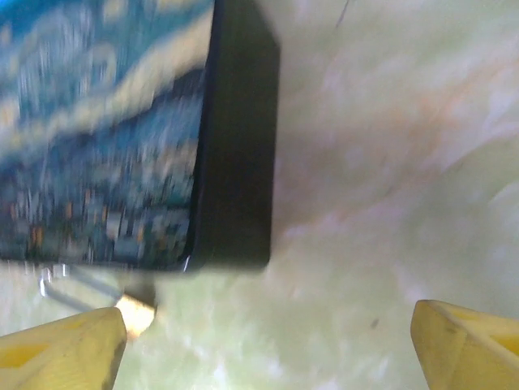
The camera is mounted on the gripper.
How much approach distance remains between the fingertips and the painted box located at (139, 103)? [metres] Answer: around 0.087 m
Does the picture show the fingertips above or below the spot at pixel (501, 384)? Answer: above
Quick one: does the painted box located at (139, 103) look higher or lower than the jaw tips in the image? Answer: higher
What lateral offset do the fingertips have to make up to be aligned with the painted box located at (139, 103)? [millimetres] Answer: 61 mm left
